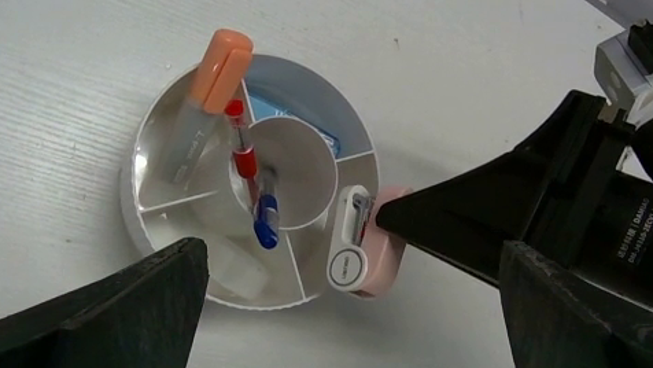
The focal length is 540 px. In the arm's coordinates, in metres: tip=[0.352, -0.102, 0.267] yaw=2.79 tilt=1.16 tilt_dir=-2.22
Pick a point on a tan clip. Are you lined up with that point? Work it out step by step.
Tan clip: at (377, 258)
Spot straight below the gripper: (155, 275)
Gap right in the image ≈ 0.083 m
Gap up in the image ≈ 0.006 m
Image right, in the arm's axes = (cos(yaw), sin(yaw)) = (cos(2.79), sin(2.79)) = (-0.939, 0.344)
Image up, in the arm's axes = (-sin(yaw), cos(yaw)) = (-0.344, -0.939)
Move = gap right · image right + gap up · image up = 0.083 · (-0.939, 0.344) + 0.006 · (-0.344, -0.939) = (-0.080, 0.023) m
New position = tip + move = (0.352, -0.102) + (-0.080, 0.023) = (0.272, -0.079) m
Length of the move = √((-0.080)² + 0.023²) = 0.083 m
Lined up (within 0.02 m)? 0.083 ≥ 0.02, so no
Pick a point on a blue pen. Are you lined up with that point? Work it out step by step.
Blue pen: at (266, 221)
Spot straight below the gripper: (155, 275)
Gap right in the image ≈ 0.021 m
Gap up in the image ≈ 0.022 m
Image right, in the arm's axes = (cos(yaw), sin(yaw)) = (cos(2.79), sin(2.79)) = (-0.939, 0.344)
Image up, in the arm's axes = (-sin(yaw), cos(yaw)) = (-0.344, -0.939)
Move = gap right · image right + gap up · image up = 0.021 · (-0.939, 0.344) + 0.022 · (-0.344, -0.939) = (-0.027, -0.013) m
New position = tip + move = (0.352, -0.102) + (-0.027, -0.013) = (0.325, -0.115) m
Length of the move = √((-0.027)² + (-0.013)²) = 0.030 m
Lined up (within 0.02 m)? 0.030 ≥ 0.02, so no
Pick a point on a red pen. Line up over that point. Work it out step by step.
Red pen: at (240, 139)
Spot straight below the gripper: (155, 275)
Gap right in the image ≈ 0.005 m
Gap up in the image ≈ 0.059 m
Image right, in the arm's axes = (cos(yaw), sin(yaw)) = (cos(2.79), sin(2.79)) = (-0.939, 0.344)
Image up, in the arm's axes = (-sin(yaw), cos(yaw)) = (-0.344, -0.939)
Move = gap right · image right + gap up · image up = 0.005 · (-0.939, 0.344) + 0.059 · (-0.344, -0.939) = (-0.025, -0.054) m
New position = tip + move = (0.352, -0.102) + (-0.025, -0.054) = (0.327, -0.156) m
Length of the move = √((-0.025)² + (-0.054)²) = 0.060 m
Already lined up (within 0.02 m)? 0.060 ≥ 0.02, so no
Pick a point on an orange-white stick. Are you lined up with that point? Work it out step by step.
Orange-white stick: at (222, 63)
Spot straight below the gripper: (155, 275)
Gap right in the image ≈ 0.003 m
Gap up in the image ≈ 0.106 m
Image right, in the arm's axes = (cos(yaw), sin(yaw)) = (cos(2.79), sin(2.79)) = (-0.939, 0.344)
Image up, in the arm's axes = (-sin(yaw), cos(yaw)) = (-0.344, -0.939)
Move = gap right · image right + gap up · image up = 0.003 · (-0.939, 0.344) + 0.106 · (-0.344, -0.939) = (-0.039, -0.099) m
New position = tip + move = (0.352, -0.102) + (-0.039, -0.099) = (0.313, -0.201) m
Length of the move = √((-0.039)² + (-0.099)²) = 0.106 m
Lined up (within 0.02 m)? 0.106 ≥ 0.02, so no
